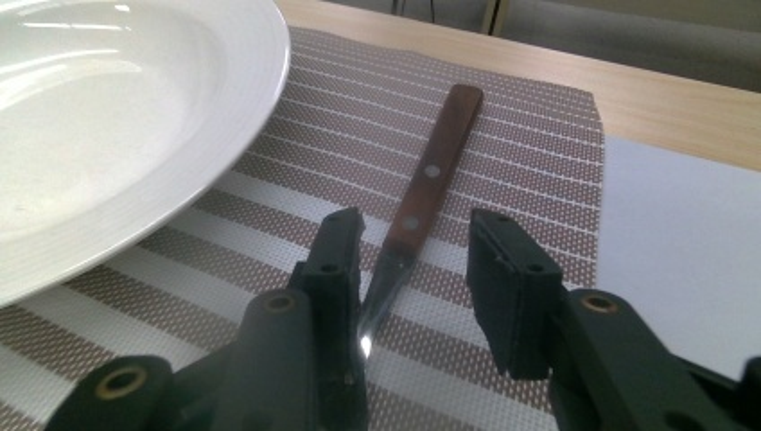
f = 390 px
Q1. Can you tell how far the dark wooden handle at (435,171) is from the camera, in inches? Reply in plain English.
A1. The dark wooden handle at (435,171) is at a depth of 6.1 in.

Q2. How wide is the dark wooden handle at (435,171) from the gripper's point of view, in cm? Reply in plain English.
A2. The true width of the dark wooden handle at (435,171) is 1.4 cm.

